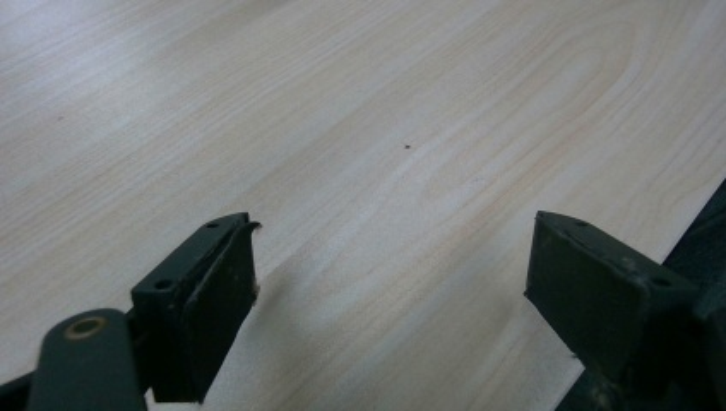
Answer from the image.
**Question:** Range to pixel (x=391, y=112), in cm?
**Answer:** 14.4 cm

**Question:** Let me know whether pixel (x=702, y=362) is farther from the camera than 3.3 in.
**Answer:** No

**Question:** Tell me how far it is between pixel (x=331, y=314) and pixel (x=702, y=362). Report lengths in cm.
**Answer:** 8.4 cm

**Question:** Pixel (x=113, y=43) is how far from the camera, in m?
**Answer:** 0.160 m

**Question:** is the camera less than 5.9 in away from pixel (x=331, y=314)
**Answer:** Yes

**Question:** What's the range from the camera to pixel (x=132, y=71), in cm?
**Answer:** 15.3 cm

